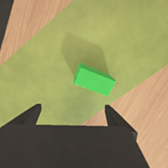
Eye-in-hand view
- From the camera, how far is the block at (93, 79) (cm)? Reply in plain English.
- The range from the camera to the block at (93, 79) is 21.2cm.
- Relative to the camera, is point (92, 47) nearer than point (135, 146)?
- No
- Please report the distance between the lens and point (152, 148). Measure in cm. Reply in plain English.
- From where the picture was taken, point (152, 148) is about 33.0cm away.
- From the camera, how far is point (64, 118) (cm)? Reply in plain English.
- Point (64, 118) sits 28.5cm from the camera.
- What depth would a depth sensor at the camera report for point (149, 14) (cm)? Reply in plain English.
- Point (149, 14) appears at a camera distance of 22.8cm.
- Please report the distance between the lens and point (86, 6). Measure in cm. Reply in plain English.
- Measured from the camera, point (86, 6) is 21.6cm away.
